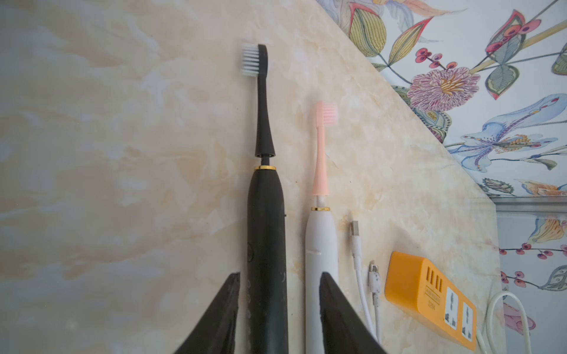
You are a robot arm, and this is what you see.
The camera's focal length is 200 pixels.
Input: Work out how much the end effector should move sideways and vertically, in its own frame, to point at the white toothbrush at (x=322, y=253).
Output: In the tool frame, pointing the fingers straight at the white toothbrush at (x=322, y=253) calls for a shift of 1.1 inches right and 0.9 inches down.
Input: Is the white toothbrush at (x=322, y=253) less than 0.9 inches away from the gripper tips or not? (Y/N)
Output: N.
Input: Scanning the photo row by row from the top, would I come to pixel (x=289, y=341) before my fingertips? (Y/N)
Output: N.
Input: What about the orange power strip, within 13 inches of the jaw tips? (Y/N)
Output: Y.
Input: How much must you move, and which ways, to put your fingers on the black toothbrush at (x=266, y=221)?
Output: Move the gripper 0.3 inches left, 0.4 inches up and 1.2 inches forward.
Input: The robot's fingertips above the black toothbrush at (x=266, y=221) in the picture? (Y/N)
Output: N.
